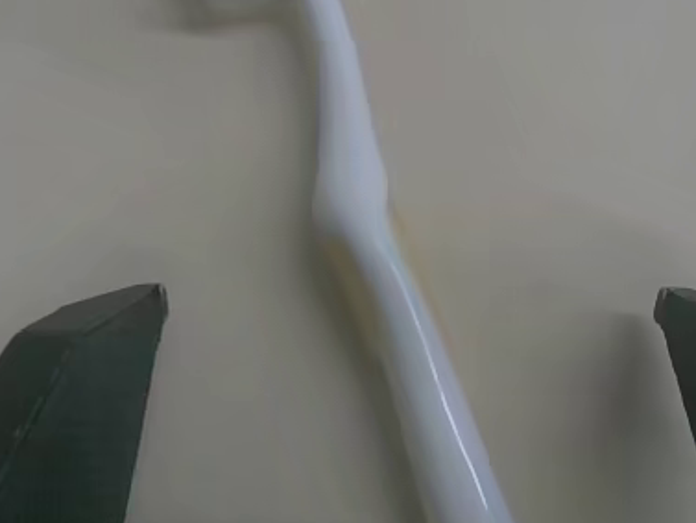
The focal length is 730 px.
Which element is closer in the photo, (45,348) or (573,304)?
(45,348)

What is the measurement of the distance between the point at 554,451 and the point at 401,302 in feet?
0.092

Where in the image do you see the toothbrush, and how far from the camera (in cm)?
(379, 239), 9.6 cm

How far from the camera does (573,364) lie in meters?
0.099

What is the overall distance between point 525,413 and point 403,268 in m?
0.025

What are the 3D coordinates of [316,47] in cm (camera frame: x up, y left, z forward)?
(3.4, 0.5, 11.4)

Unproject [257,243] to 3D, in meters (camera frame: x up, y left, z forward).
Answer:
(0.003, 0.013, 0.106)

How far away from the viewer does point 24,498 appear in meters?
0.062

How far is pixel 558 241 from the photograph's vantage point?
0.105m

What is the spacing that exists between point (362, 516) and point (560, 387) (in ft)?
0.102

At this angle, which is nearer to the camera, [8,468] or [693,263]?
[8,468]

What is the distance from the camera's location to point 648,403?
0.097 meters

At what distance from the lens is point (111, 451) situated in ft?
0.258

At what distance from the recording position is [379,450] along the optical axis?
9.4cm

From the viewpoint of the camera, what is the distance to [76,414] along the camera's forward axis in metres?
0.071

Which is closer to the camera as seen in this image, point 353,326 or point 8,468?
point 8,468

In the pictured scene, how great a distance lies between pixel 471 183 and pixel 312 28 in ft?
0.115

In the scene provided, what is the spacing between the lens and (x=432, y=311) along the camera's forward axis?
10.1 centimetres
